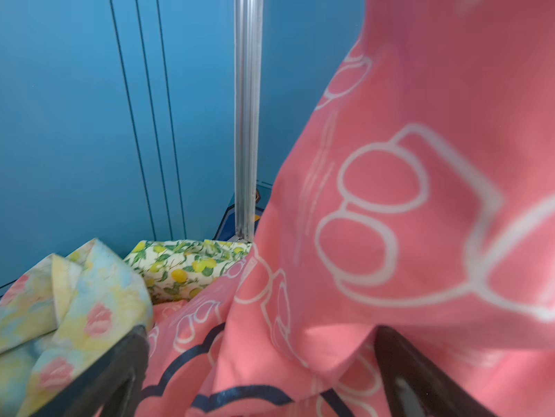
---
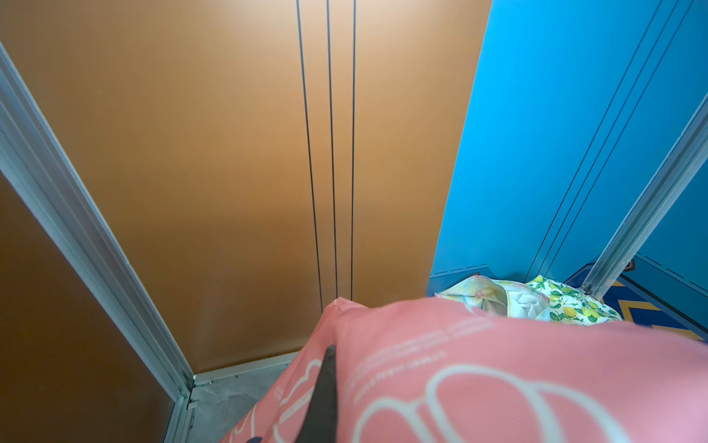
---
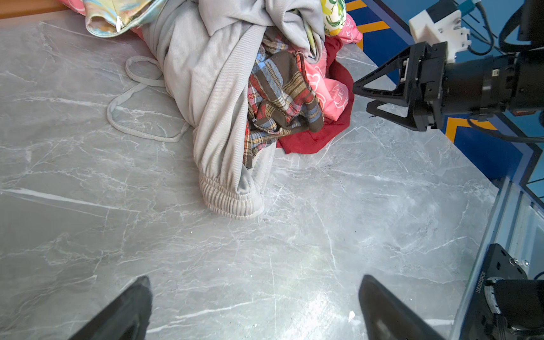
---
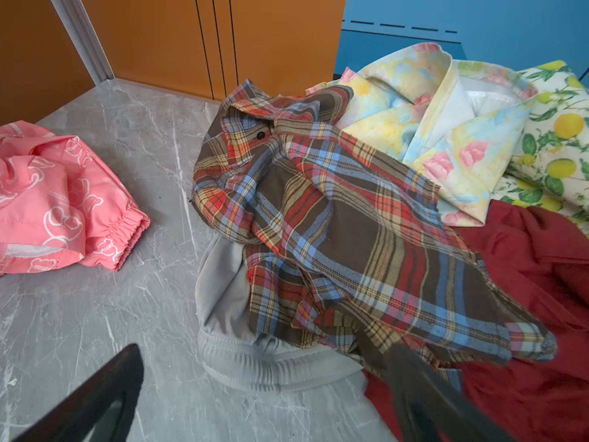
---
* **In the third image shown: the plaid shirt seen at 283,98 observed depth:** 26.7 centimetres
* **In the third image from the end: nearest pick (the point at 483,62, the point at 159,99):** the point at 159,99
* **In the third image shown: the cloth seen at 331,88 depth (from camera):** 36.5 centimetres
